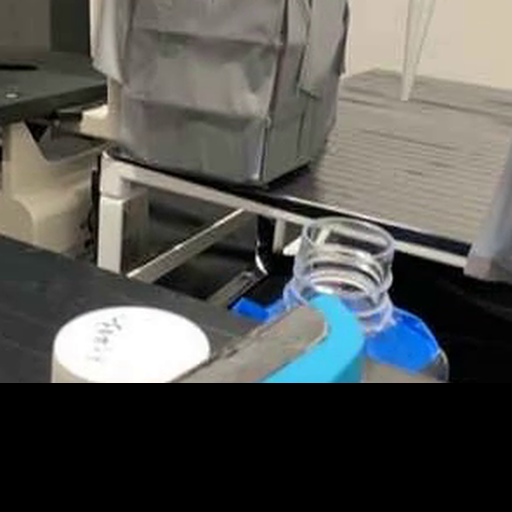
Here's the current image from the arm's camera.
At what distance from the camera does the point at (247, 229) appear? 0.677 m.
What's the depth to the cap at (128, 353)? 0.179 m.
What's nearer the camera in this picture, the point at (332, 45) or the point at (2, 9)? The point at (332, 45).
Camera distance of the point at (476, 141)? 0.550 m.
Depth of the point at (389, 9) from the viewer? 0.836 m.
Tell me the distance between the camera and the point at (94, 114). 0.445 m.
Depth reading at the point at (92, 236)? 0.477 m.
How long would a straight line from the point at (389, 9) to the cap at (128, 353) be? 0.720 m.
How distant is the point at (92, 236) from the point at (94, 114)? 0.081 m.
